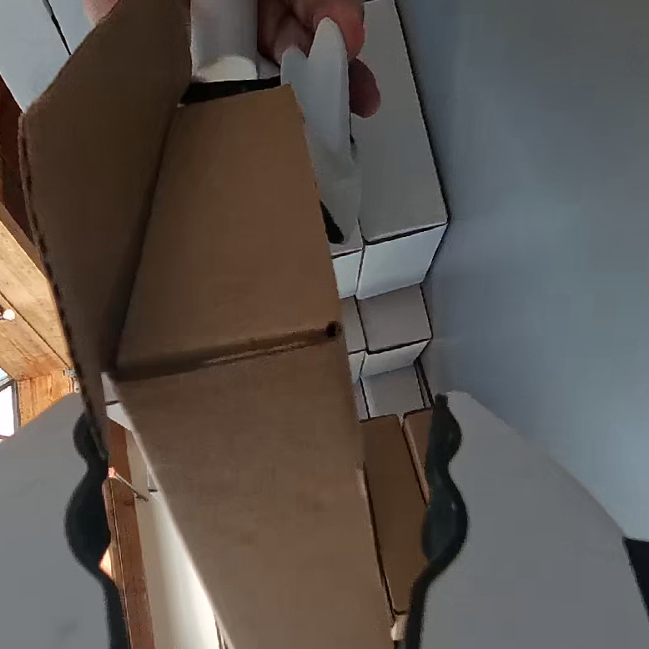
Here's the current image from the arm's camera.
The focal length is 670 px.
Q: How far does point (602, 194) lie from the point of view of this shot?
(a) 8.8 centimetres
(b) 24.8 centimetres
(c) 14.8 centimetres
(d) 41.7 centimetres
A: b
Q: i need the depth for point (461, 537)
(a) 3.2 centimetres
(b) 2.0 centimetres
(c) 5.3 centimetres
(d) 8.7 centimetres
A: d
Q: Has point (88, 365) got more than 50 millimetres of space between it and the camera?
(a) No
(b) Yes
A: b
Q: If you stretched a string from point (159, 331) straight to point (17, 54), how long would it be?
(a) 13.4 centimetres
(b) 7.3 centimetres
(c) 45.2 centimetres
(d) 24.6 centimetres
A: c
